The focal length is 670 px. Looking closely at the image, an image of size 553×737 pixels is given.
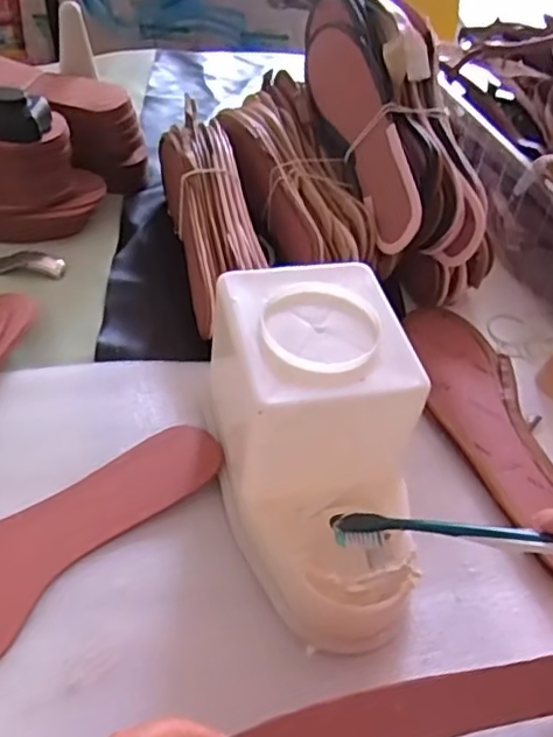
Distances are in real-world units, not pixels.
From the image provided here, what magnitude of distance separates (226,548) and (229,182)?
0.31m

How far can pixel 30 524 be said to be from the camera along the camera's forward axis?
0.39 metres

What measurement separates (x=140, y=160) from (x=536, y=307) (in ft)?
1.28

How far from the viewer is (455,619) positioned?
14.94 inches

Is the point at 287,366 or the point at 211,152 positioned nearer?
the point at 287,366

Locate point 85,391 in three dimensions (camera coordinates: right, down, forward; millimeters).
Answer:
(-132, 16, 466)

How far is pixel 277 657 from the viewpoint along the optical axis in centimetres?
35.3

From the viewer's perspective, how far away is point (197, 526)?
0.40 meters

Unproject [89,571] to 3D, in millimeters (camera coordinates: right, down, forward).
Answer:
(-106, 115, 377)

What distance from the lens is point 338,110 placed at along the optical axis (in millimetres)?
581

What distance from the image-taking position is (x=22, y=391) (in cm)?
45.8

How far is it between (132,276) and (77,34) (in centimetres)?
24.8

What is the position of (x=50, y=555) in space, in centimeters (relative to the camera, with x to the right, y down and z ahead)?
(-12.9, 10.7, 38.2)

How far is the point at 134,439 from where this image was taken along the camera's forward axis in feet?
1.45

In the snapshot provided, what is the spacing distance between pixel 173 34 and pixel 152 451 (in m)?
0.85

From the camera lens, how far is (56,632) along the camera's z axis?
35.3 centimetres

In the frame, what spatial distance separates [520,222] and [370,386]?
338 millimetres

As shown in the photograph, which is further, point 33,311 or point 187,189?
point 187,189

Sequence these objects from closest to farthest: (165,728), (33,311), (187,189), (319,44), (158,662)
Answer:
(165,728) < (158,662) < (33,311) < (187,189) < (319,44)

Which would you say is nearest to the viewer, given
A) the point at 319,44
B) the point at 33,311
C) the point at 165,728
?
the point at 165,728

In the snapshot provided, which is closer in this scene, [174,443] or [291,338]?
[291,338]

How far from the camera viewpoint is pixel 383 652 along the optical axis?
0.36 metres

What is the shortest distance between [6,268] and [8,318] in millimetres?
96
